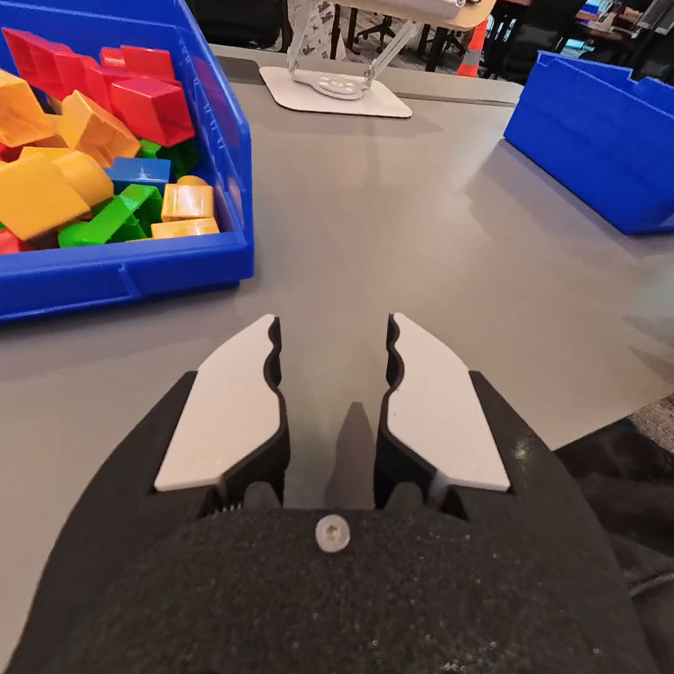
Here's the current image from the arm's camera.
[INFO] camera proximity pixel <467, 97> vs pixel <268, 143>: Pixel <268, 143>
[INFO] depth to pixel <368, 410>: 6.6 inches
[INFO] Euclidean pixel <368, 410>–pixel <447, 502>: 4.2 inches
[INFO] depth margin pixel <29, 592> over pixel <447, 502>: 1.7 inches
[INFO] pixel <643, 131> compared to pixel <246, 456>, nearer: Pixel <246, 456>
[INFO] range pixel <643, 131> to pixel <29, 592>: 23.5 inches
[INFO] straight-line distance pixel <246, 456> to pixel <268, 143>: 14.8 inches
